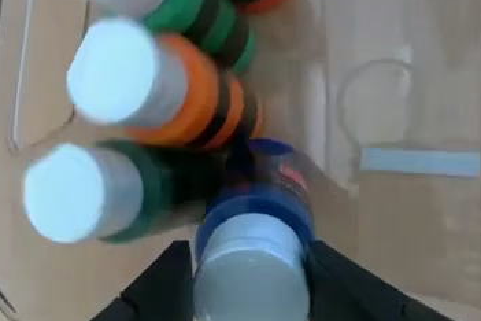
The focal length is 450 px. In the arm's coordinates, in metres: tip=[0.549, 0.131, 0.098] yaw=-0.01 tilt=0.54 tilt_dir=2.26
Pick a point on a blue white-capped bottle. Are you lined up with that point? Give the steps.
Blue white-capped bottle: pixel (250, 251)
Where the gripper would land: (250, 257)
Gap right in the picture: about 0.006 m
Gap up in the picture: about 0.004 m
Picture right, in the arm's axes = (cos(yaw), sin(yaw)) = (cos(-0.01), sin(-0.01)) = (1.000, -0.010)
Picture up, in the arm's axes = (-sin(yaw), cos(yaw)) = (0.010, 1.000)
Move = gap right * picture right + gap up * picture up = 0.006 * (1.000, -0.010) + 0.004 * (0.010, 1.000) = (0.006, 0.004) m
New position = tip + move = (0.549, 0.131) + (0.006, 0.004) = (0.555, 0.135) m
Length of the move = sqrt(0.006^2 + 0.004^2) = 0.007 m
Lined up (within 0.02 m)? 0.007 < 0.02, so yes
